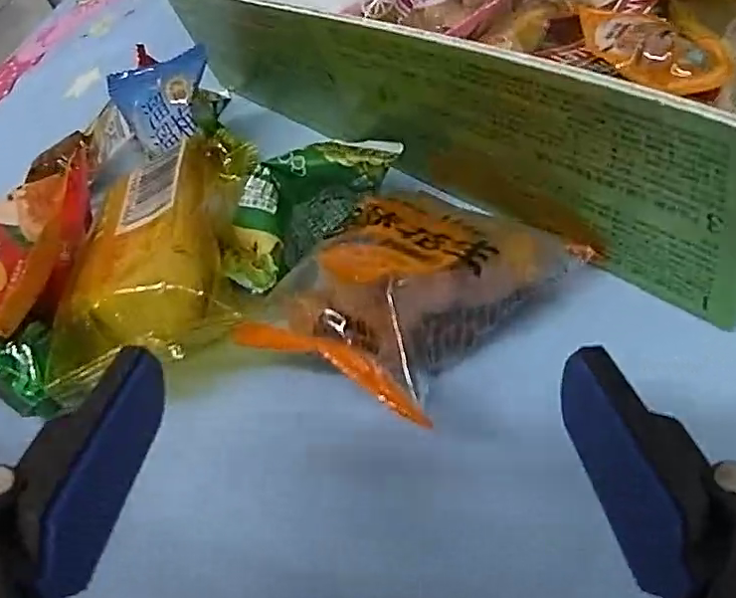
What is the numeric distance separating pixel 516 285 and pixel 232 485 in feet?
0.32

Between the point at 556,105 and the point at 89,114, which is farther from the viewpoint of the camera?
the point at 89,114

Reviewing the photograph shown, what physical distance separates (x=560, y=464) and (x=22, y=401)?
17.2 cm

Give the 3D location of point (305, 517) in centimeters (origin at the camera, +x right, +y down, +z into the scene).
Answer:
(-1.6, 6.0, 15.9)

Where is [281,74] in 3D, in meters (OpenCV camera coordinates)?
(-0.035, -0.089, 0.232)

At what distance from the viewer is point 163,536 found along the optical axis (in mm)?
168

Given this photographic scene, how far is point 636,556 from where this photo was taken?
0.08 meters

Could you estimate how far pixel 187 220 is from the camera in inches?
7.32

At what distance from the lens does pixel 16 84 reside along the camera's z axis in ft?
1.59

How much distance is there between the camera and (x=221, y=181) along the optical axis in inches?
8.44

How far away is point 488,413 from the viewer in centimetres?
15.8

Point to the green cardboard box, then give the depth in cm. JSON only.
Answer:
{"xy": [546, 136], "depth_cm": 14.0}

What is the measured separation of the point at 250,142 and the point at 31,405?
0.15 metres

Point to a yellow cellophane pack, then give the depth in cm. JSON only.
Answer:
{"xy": [157, 256], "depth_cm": 17.8}

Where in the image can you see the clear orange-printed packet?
(416,276)

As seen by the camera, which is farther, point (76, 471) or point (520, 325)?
point (520, 325)

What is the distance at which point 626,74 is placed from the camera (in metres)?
0.15

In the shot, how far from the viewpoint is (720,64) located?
138mm

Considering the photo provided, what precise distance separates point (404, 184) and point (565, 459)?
0.12 metres

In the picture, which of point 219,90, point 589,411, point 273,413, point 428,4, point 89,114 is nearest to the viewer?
point 589,411
